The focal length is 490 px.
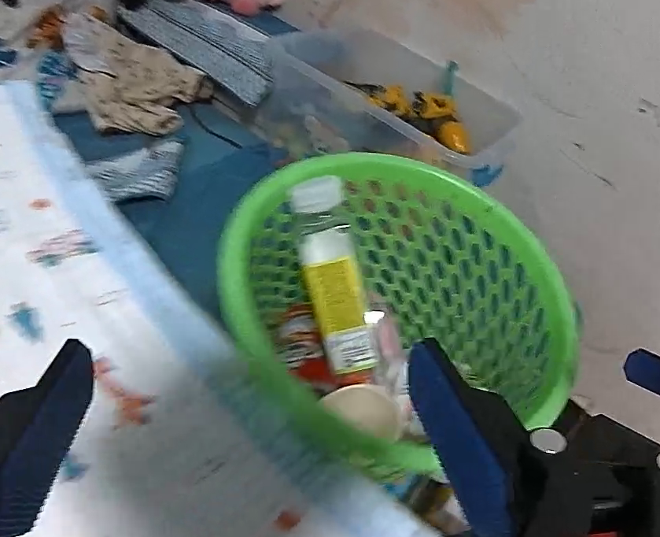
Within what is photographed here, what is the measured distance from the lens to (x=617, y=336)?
0.907 metres

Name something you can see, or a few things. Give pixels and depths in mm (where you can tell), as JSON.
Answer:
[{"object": "paper cup", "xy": [362, 409], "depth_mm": 366}, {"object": "green mesh basket", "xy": [484, 249]}, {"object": "yellow label", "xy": [330, 280], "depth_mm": 356}, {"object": "red-orange wrapper", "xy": [300, 342], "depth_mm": 427}]

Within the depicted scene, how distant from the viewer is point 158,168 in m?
0.811

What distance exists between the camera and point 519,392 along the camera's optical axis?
34.4 cm

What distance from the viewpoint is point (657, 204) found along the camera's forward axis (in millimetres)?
758

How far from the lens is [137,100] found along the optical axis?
0.923m

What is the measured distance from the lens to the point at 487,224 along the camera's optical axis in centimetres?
41.4

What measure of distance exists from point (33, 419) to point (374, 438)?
193 millimetres

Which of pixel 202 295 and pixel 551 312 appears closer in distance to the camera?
pixel 551 312

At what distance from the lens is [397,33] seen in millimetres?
941

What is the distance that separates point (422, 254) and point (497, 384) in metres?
0.144

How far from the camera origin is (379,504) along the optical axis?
24.8 centimetres

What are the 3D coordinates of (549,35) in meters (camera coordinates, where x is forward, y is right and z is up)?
(0.753, 0.422, 0.407)

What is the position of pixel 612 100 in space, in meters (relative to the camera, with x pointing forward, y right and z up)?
(0.736, 0.528, 0.281)

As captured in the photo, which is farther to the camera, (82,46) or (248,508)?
(82,46)

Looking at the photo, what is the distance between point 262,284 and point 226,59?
73.9 cm

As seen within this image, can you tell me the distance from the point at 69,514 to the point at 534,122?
0.931 metres

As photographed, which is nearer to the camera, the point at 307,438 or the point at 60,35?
the point at 307,438
